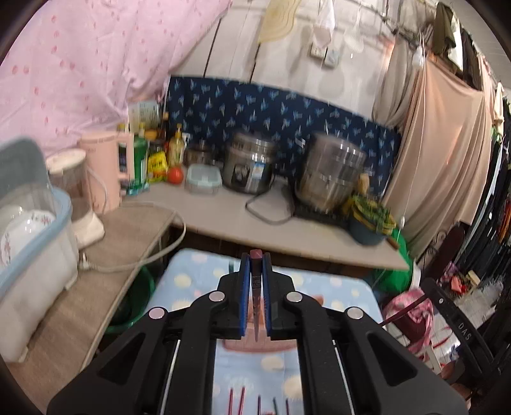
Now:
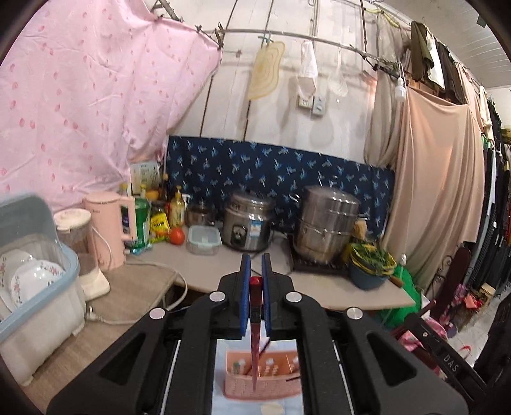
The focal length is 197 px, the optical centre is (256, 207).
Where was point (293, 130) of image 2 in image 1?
[302, 77]
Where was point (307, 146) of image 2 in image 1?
[315, 94]
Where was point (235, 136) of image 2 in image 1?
[241, 78]
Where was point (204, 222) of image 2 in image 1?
[204, 161]
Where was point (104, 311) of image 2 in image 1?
[98, 257]
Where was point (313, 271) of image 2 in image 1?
[313, 219]
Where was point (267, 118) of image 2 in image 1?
[276, 63]
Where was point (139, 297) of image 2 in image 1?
[135, 239]
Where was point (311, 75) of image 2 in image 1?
[328, 26]
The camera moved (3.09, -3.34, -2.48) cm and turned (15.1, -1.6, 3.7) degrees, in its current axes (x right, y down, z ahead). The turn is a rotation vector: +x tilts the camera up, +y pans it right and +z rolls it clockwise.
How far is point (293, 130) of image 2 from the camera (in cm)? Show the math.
Same point in image 1: (302, 77)
Lens distortion: too large to triangulate
Depth by eye ≈ 114.9 cm
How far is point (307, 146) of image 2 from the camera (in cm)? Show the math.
Same point in image 1: (315, 94)
Lens distortion: too large to triangulate
Depth by eye ≈ 116.9 cm
